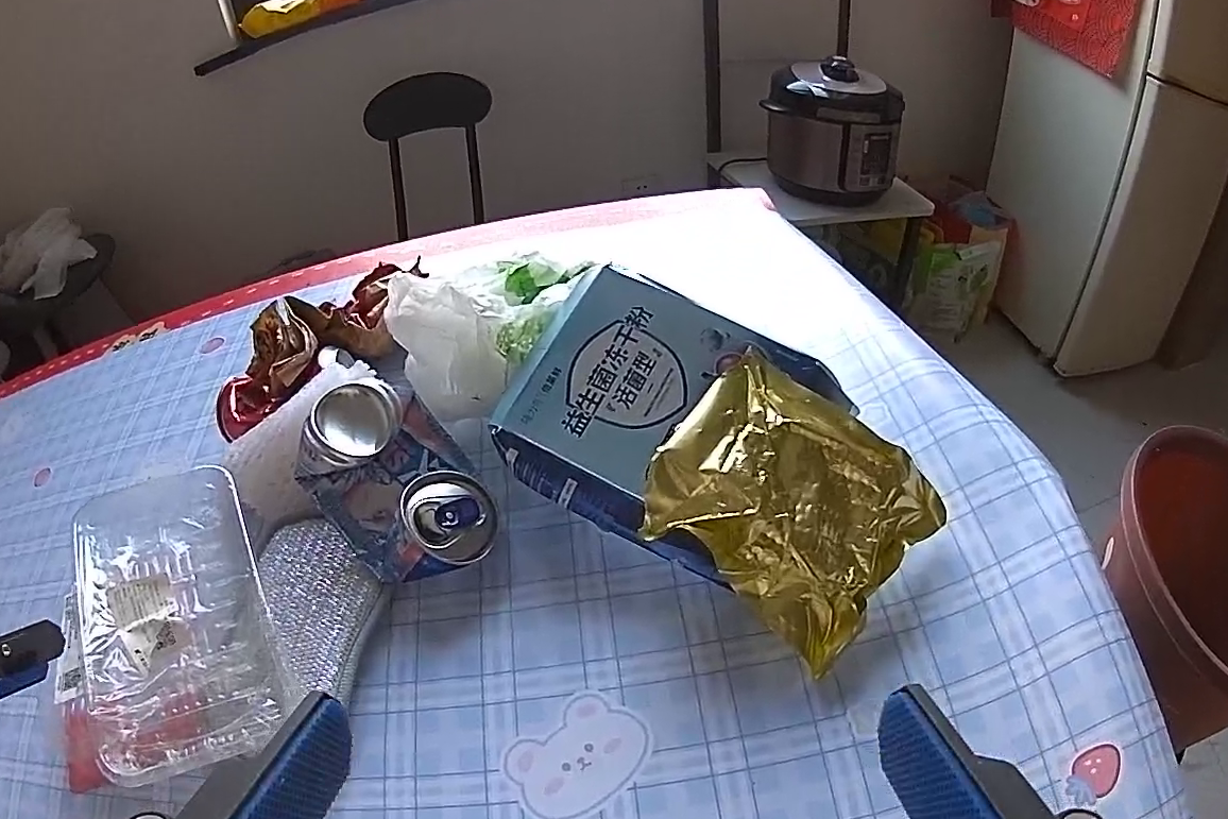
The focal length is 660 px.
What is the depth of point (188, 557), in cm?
32.4
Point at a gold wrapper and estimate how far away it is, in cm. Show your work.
Position in the image: (805, 506)
Opposite edges: (684, 418), (882, 582)
Size in the image = sqrt((882 - 684)^2 + (582 - 418)^2) = 257 px
Physical size: about 12.4 cm
Distance = focal length * physical size / size in the image = 660 * 12.4 / 257 = 31.8 cm
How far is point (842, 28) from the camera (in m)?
1.153
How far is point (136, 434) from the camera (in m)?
0.470
